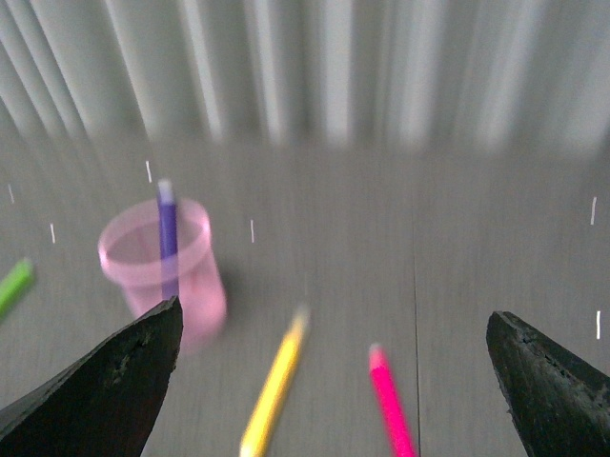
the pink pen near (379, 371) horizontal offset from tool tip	Right: 0.051 m.
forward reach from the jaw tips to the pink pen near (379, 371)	0.129 m.
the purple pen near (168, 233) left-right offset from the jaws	Left: 0.125 m.
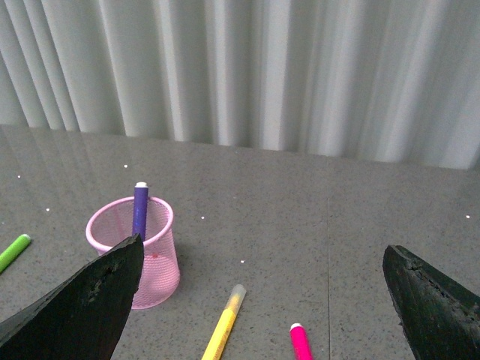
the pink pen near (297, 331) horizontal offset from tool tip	Right: 0.049 m.
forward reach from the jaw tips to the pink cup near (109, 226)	0.191 m.
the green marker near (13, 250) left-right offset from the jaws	Left: 0.311 m.
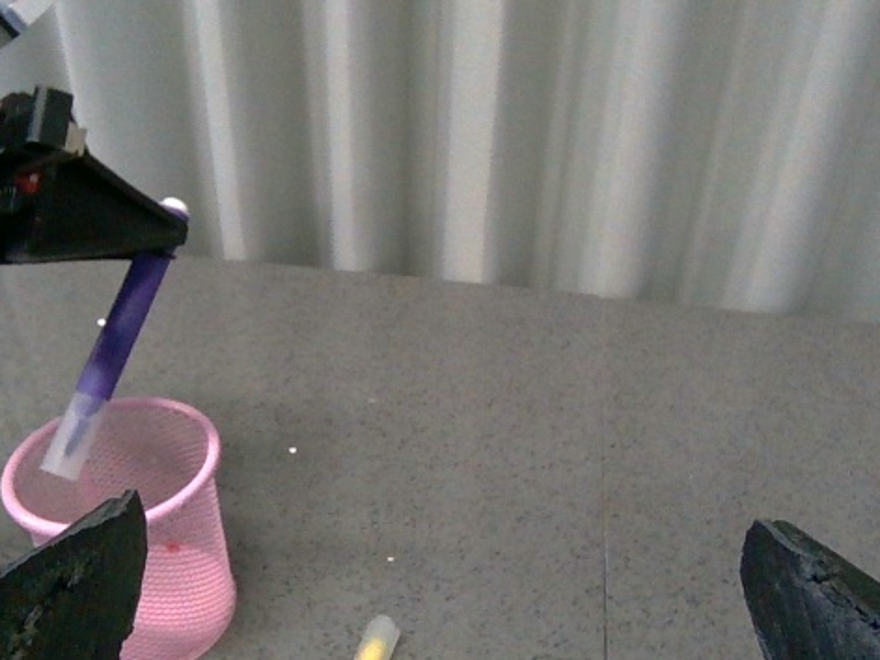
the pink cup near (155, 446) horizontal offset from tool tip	Left: 0.118 m.
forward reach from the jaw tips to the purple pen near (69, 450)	0.188 m.
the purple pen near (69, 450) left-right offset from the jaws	Left: 0.148 m.
